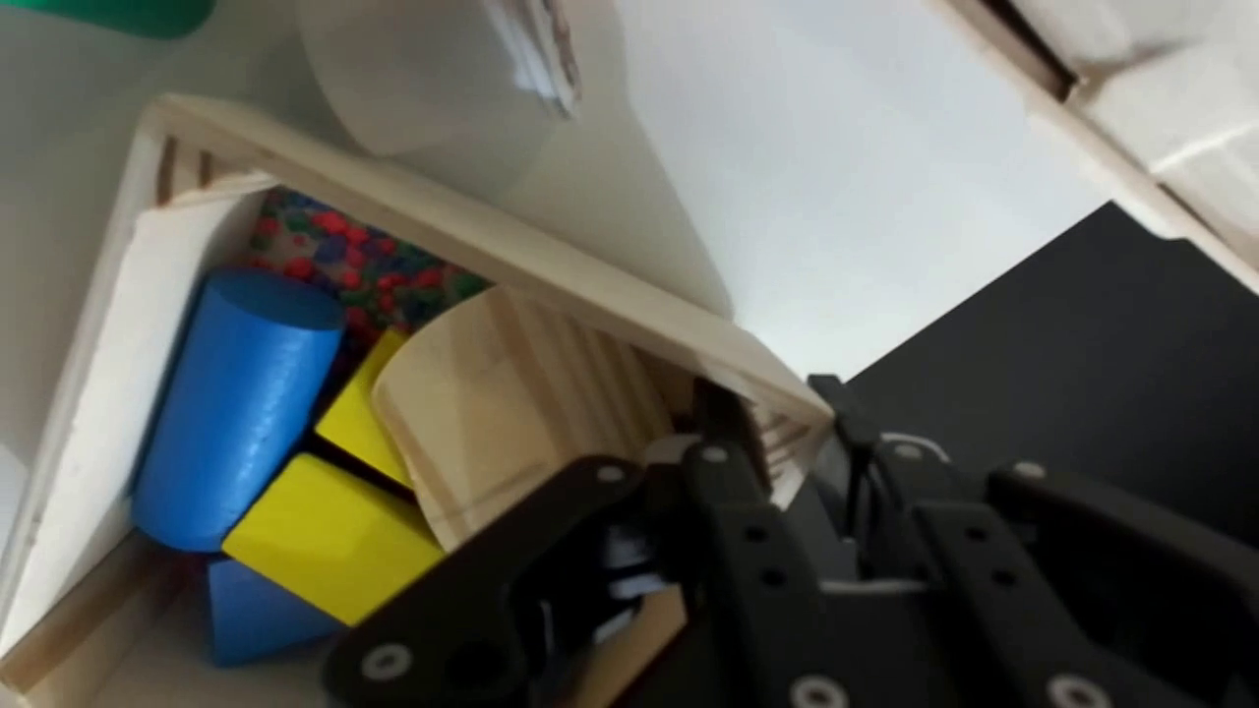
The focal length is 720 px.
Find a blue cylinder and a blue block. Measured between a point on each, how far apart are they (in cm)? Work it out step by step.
Blue cylinder: pixel (269, 323), depth ≈ 16.2 cm
Blue block: pixel (264, 618), depth ≈ 19.5 cm
Offset in the image plane ≈ 8.0 cm
Depth offset = 19.5 − 16.2 = 3.3 cm
Straight-line distance = √(offset in the image plane² + depth offset²) = √(8.0² + 3.3²) = 8.7 cm
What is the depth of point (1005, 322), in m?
0.22
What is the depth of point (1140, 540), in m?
0.10
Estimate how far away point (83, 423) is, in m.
0.15
